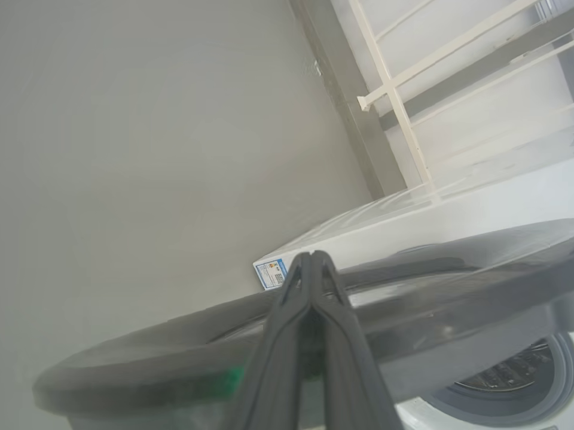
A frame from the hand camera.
Query: how far away is the spot at pixel column 216, row 147 from the camera in this shot
[a] 7.31 m [b] 1.61 m [c] 3.43 m [d] 0.76 m
Result: d
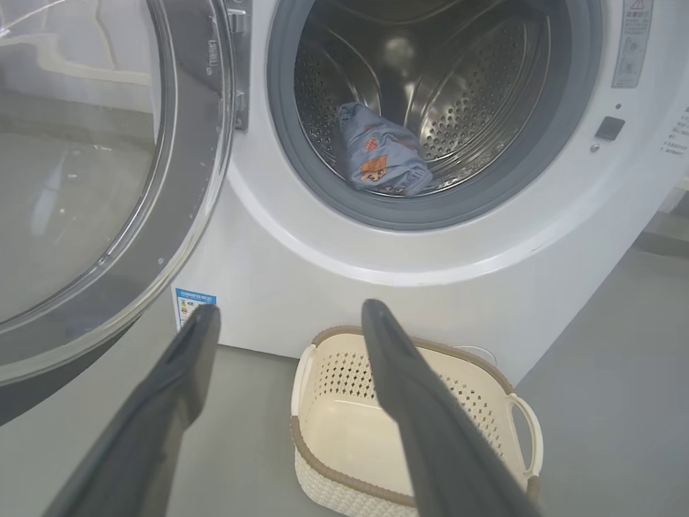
Query: how far away is the spot at pixel column 82, row 245 from the camera in this shot
[a] 0.24 m [b] 0.44 m
Result: a
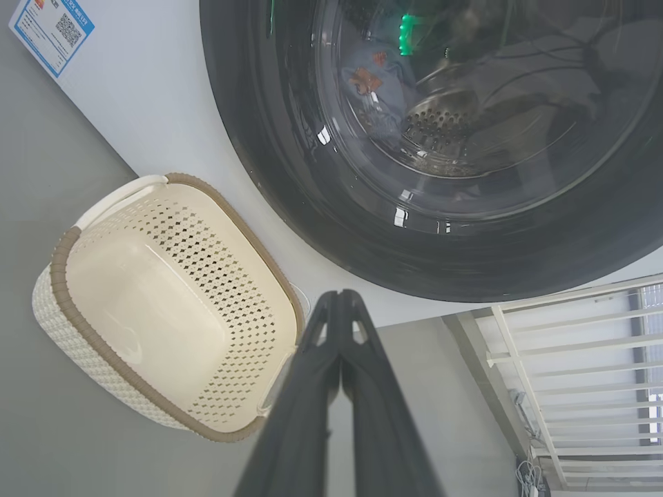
Query: how far away is the spot at pixel column 151, row 360 from the camera in this shot
[a] 0.21 m [b] 0.90 m [c] 0.44 m [d] 0.10 m
Result: c
